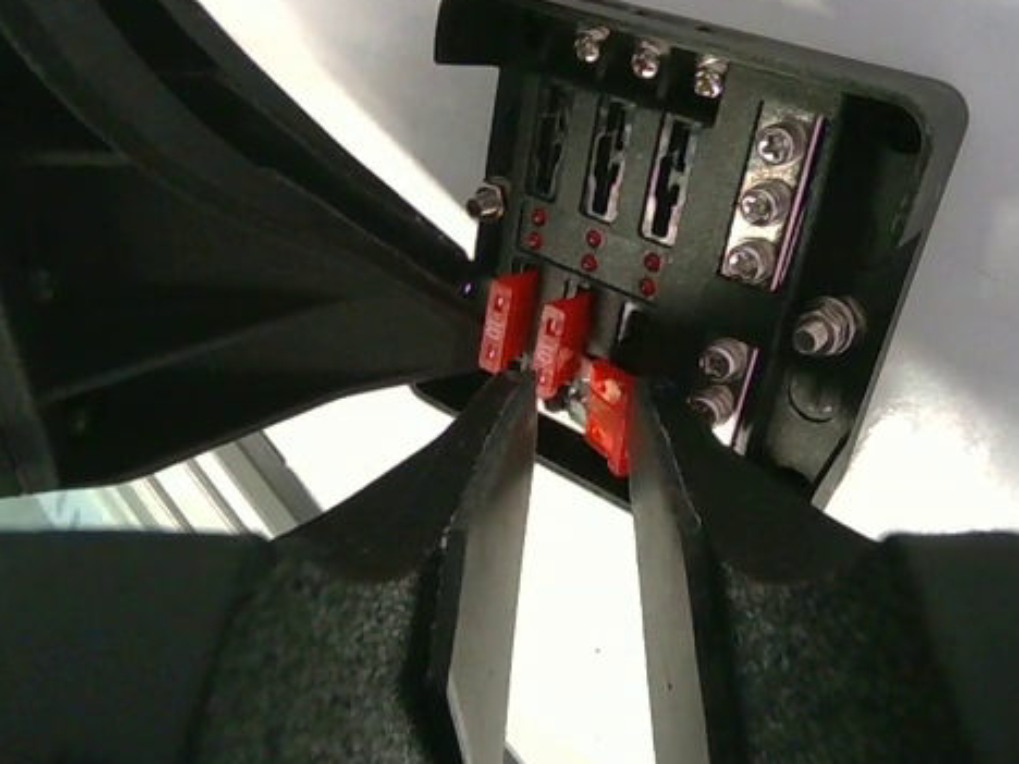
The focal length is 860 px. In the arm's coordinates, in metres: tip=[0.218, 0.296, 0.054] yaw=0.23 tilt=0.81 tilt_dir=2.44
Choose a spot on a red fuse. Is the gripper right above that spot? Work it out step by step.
Red fuse: at (562, 325)
Where the gripper would land: (592, 374)
Offset right in the image: about -0.006 m
Offset up in the image: about 0.009 m
Image right, in the arm's axes = (cos(yaw), sin(yaw)) = (cos(0.23), sin(0.23)) = (0.974, 0.228)
Image up, in the arm's axes = (-sin(yaw), cos(yaw)) = (-0.228, 0.974)
Move = offset right * image right + offset up * image up = -0.006 * (0.974, 0.228) + 0.009 * (-0.228, 0.974) = (-0.008, 0.007) m
Target = tip + move = (0.218, 0.296) + (-0.008, 0.007) = (0.210, 0.303) m
Distance to move = sqrt((-0.008)^2 + 0.007^2) = 0.011 m
Lined up (within 0.02 m)? 0.011 < 0.02, so yes
